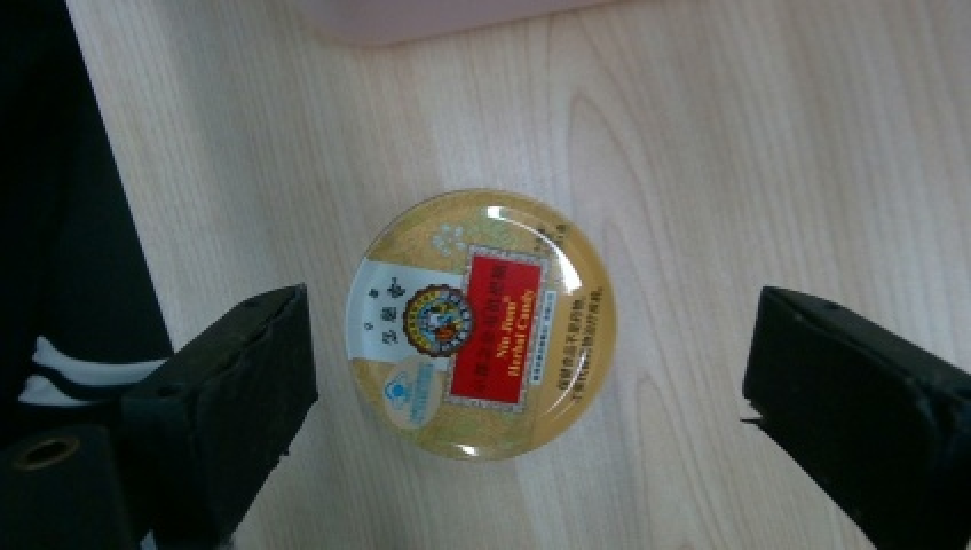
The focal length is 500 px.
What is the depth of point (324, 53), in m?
0.142
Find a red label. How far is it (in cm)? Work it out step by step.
Position in the image: (504, 280)
Edge pixels: (485, 399), (510, 259)
Apparent span = √((510 - 485)² + (399 - 259)²) = 142 px
True span ≈ 3.6 cm
Depth = focal length × true span / apparent span = 500 × 3.6 / 142 = 12.7 cm
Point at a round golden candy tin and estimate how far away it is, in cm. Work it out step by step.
Position in the image: (484, 315)
Edge pixels: (346, 324), (614, 324)
Apparent span = 614 - 346 = 268 px
True span ≈ 6.8 cm
Depth = focal length × true span / apparent span = 500 × 6.8 / 268 = 12.7 cm
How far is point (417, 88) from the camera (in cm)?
14.5
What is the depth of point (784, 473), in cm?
16.5
